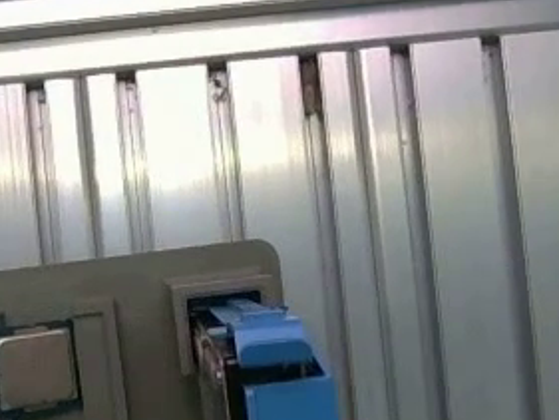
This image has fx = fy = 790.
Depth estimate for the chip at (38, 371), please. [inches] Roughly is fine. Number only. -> 12
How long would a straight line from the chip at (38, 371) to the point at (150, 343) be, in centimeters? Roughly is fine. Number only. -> 5
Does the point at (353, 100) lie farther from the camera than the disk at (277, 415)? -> yes
